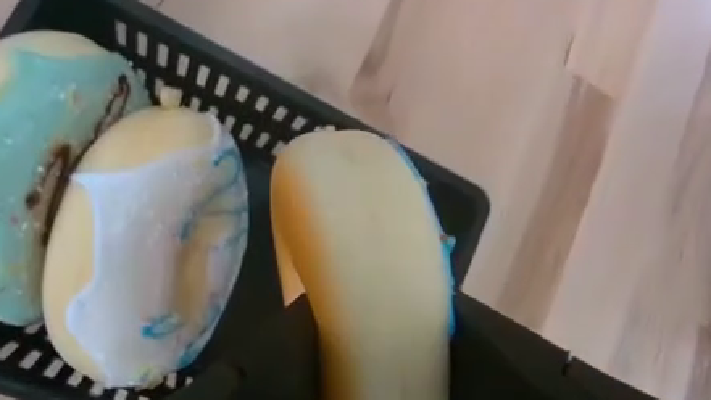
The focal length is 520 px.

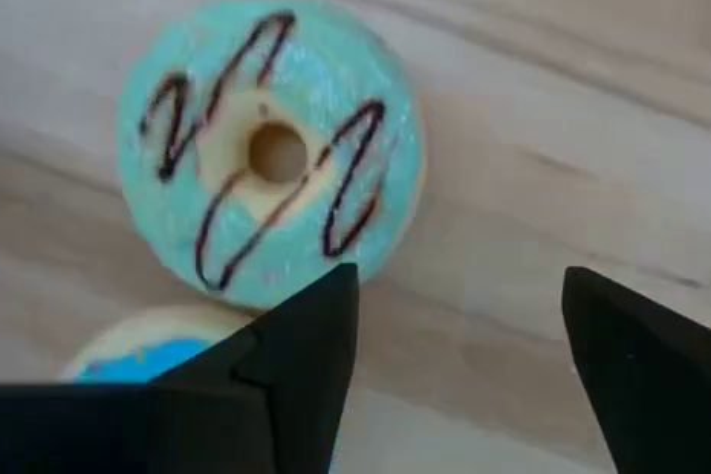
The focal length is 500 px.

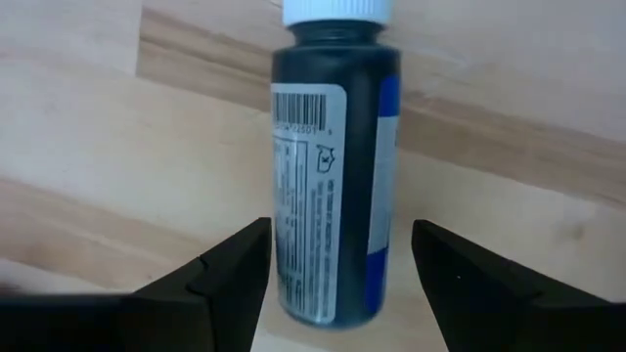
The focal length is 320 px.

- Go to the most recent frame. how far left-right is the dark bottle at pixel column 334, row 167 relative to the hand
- Close to 0.5 centimeters left.
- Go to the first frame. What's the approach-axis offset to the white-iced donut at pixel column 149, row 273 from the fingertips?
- That'd be 2.1 centimeters.
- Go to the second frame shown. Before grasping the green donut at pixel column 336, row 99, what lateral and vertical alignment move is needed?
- I'd say 3.0 centimeters left and 3.6 centimeters up.
